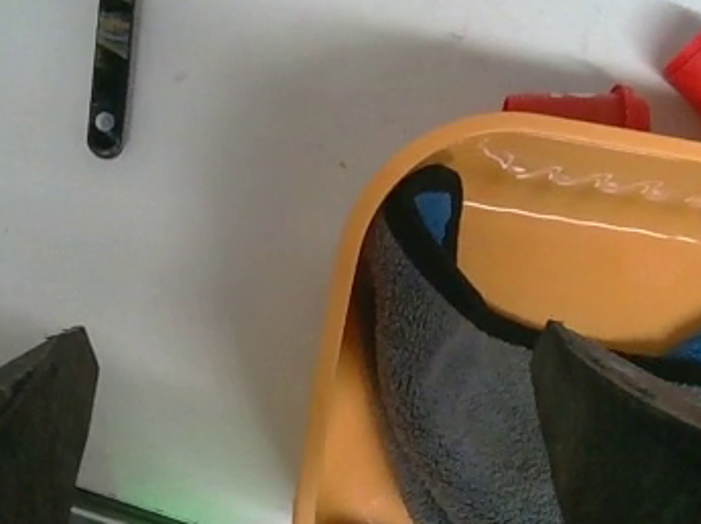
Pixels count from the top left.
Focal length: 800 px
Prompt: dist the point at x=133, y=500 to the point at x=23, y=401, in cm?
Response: 17.1

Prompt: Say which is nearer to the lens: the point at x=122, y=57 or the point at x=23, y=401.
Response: point at x=23, y=401

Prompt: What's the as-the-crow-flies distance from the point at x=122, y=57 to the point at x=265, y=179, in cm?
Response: 6.4

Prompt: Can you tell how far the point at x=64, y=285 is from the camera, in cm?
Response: 26.4

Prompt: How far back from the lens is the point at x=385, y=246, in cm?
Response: 22.5

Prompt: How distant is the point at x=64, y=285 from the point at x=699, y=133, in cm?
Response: 23.3

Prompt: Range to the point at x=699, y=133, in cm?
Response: 30.0

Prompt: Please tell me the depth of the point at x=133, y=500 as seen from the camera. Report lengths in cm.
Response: 26.5

